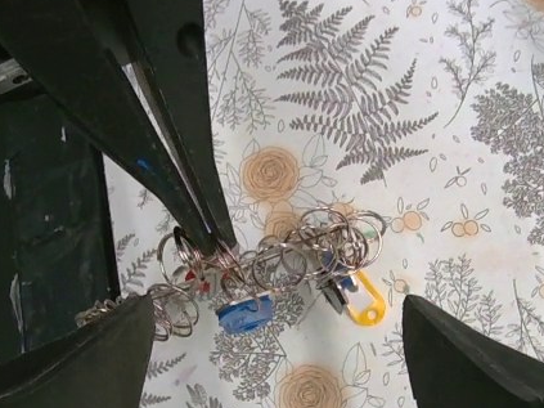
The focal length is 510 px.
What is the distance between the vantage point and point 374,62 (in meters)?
0.36

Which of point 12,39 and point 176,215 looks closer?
point 12,39

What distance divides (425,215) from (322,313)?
0.09 meters

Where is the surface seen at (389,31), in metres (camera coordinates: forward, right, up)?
(0.367, 0.083, 0.122)

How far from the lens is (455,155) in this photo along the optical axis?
33.2cm

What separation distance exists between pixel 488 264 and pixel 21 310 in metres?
0.31

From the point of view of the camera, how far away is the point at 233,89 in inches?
14.48

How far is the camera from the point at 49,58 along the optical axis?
123 mm

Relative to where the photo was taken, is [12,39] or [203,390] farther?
[203,390]

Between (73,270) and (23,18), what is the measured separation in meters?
0.26

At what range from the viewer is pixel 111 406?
0.11 meters

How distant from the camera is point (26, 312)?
33.5 centimetres

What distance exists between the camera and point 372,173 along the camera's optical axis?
33.6cm

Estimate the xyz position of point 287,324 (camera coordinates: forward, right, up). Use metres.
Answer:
(0.312, 0.010, -0.076)

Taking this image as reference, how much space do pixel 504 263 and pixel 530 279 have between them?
0.02 m

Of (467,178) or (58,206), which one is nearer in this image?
(467,178)

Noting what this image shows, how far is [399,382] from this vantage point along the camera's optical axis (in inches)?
11.52

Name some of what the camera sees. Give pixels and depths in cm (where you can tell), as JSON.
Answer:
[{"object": "yellow-headed key", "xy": [364, 305], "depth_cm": 30.9}, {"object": "blue-headed key", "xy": [243, 310]}]
